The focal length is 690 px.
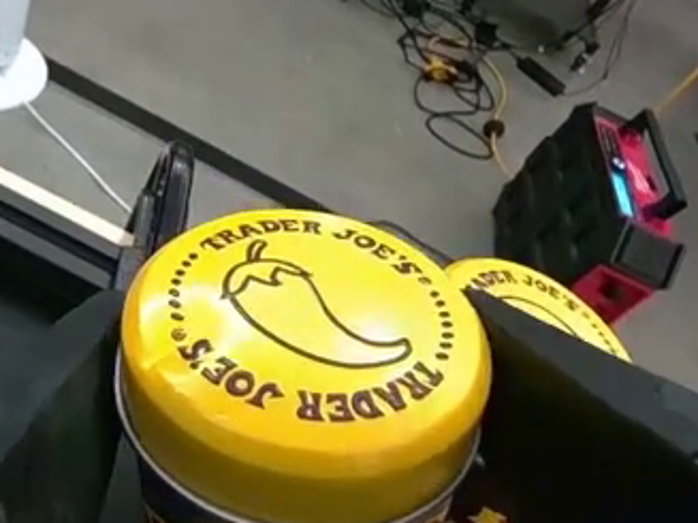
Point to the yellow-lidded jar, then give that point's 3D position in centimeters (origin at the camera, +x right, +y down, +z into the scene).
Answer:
(304, 349), at (-0.6, 1.0, 8.3)

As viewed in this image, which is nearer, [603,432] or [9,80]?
[603,432]

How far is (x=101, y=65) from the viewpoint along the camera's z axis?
1.618 meters

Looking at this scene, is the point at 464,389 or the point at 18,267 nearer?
the point at 464,389

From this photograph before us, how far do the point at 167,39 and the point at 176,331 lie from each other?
1891 millimetres

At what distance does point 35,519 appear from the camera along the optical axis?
6.8 centimetres

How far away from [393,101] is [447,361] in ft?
6.912

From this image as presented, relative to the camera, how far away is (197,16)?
1.946m

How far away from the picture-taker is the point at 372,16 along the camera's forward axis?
243.6 cm

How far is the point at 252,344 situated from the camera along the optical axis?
0.082 meters

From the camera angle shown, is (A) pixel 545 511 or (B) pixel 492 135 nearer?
(A) pixel 545 511

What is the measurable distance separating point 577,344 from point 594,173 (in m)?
1.598

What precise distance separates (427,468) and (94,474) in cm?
4.2

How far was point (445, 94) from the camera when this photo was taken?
2299 mm

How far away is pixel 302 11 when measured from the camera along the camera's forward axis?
223.6cm

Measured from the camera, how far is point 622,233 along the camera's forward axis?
143.1cm

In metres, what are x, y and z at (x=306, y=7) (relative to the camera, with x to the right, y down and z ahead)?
(-0.143, -0.845, 2.260)

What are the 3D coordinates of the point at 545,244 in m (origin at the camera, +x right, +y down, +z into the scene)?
(0.436, -0.043, 1.665)
